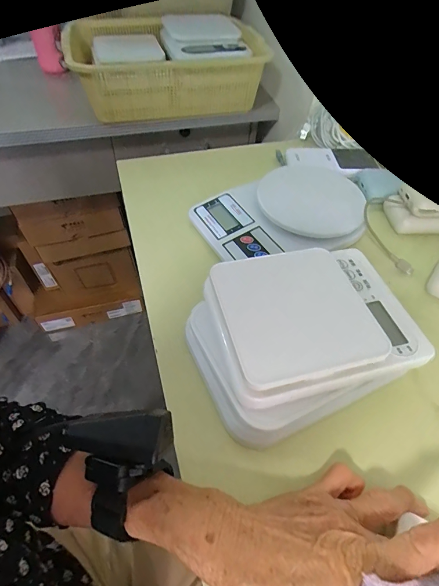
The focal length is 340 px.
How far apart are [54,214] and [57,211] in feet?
0.047

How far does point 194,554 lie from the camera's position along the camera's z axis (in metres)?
0.199

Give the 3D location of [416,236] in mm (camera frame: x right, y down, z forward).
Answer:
(268, -77, 457)

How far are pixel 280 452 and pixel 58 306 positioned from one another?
3.585 ft

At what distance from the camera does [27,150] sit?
72.6 centimetres

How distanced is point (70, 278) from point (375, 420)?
1.032 m

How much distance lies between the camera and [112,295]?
1202mm

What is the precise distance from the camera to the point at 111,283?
1170 mm

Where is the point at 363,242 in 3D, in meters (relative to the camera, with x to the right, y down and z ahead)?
(0.180, -0.064, 0.421)

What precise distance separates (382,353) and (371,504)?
0.106m

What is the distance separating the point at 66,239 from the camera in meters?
0.961

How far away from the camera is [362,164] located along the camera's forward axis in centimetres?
53.7

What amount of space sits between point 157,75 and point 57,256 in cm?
63.1

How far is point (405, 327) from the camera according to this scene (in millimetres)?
302

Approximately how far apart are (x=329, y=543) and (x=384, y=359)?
136 millimetres

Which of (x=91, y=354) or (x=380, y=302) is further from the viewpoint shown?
(x=91, y=354)

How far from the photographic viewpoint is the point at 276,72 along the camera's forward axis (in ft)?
2.187

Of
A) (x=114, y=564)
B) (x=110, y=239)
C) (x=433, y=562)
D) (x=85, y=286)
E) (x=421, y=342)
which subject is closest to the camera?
(x=433, y=562)

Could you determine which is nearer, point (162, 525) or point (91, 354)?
point (162, 525)

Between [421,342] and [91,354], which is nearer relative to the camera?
[421,342]

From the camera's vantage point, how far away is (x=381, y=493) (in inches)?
9.29

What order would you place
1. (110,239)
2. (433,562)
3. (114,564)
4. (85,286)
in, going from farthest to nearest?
(85,286) → (110,239) → (114,564) → (433,562)

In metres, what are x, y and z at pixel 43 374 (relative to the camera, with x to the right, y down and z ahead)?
(-0.611, 0.281, 1.163)
